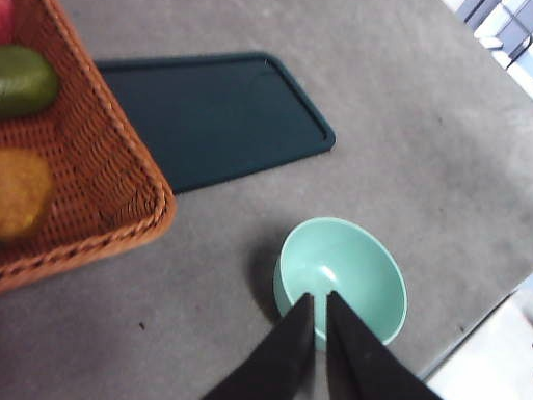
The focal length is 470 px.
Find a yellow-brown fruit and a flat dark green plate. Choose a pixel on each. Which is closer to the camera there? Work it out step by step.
Yellow-brown fruit: at (11, 192), depth: about 30.2 cm
Flat dark green plate: at (215, 114), depth: about 50.4 cm
Depths: 30.2 < 50.4
Answer: yellow-brown fruit
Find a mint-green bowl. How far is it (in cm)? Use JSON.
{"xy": [345, 264], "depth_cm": 44.6}
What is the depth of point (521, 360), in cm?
51.3
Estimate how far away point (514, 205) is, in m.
0.701
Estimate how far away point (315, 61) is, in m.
0.667
